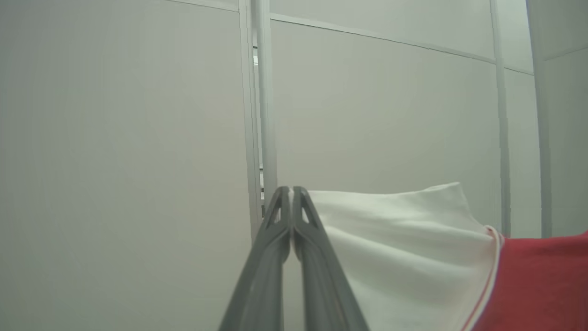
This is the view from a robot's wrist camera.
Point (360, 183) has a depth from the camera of 0.702 m.
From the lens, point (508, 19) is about 0.928 m away.
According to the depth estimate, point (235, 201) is 0.556 m from the camera.
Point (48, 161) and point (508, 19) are 1.574 m apart.
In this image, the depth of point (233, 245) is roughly 0.546 m.
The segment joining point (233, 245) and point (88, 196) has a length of 0.312 m.
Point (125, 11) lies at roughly 0.494 m from the camera.
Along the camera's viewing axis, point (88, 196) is 0.446 m out.
